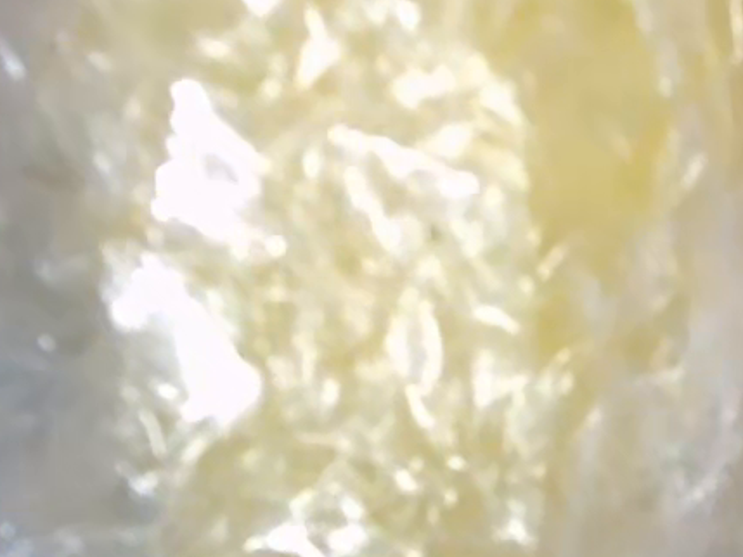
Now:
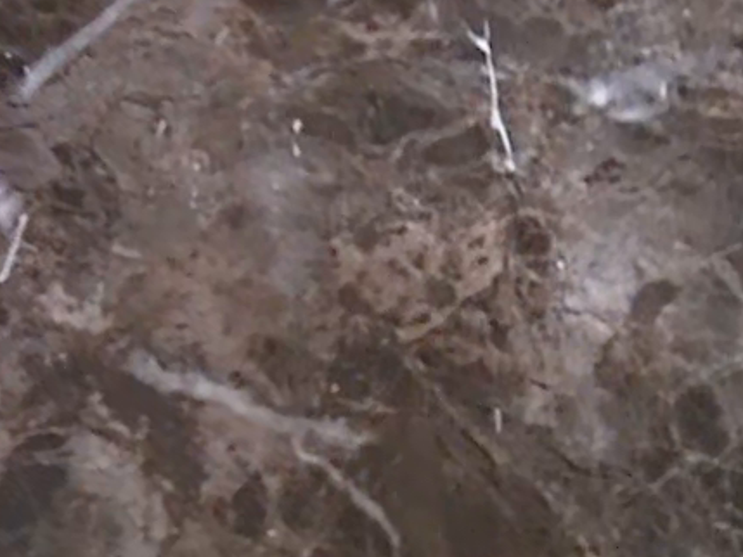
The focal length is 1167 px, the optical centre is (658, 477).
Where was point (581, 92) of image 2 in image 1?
out of view
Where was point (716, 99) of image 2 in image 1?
out of view
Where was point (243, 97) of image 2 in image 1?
out of view
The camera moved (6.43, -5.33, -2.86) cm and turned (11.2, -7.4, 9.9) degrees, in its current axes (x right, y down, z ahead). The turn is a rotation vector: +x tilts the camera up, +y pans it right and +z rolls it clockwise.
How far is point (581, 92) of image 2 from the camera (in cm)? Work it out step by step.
Match in image 1: out of view, so can't triangulate
Depth by eye ≈ 19.5 cm
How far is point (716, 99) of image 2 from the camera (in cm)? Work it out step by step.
Match in image 1: out of view, so can't triangulate
Depth by eye ≈ 19.0 cm
